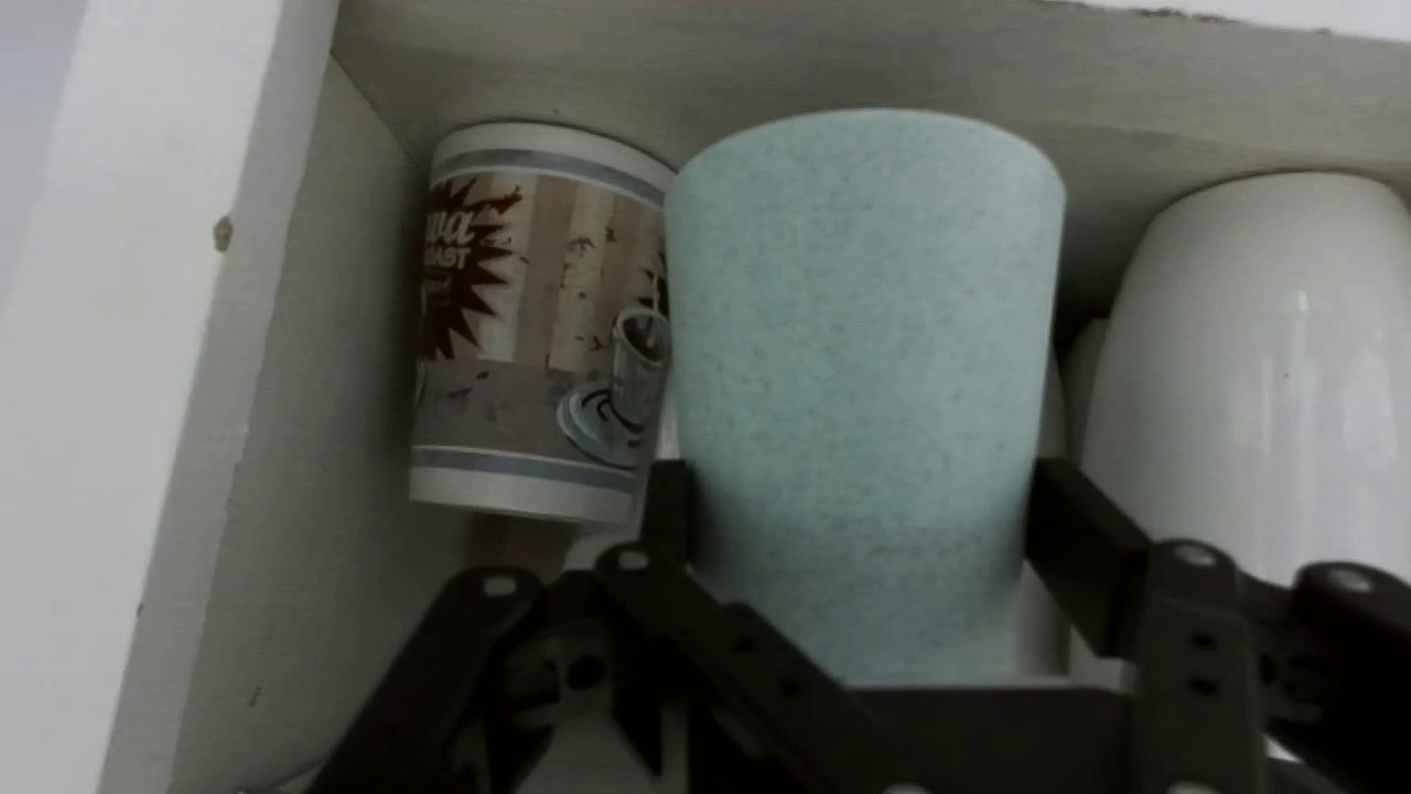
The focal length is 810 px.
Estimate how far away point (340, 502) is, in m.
0.246
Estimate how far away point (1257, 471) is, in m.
0.204
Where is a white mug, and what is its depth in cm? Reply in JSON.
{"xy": [1268, 374], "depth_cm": 20.7}
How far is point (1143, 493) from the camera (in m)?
0.221
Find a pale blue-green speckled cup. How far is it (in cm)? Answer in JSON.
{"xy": [864, 330], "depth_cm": 14.0}
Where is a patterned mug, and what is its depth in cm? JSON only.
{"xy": [529, 319], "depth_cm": 23.1}
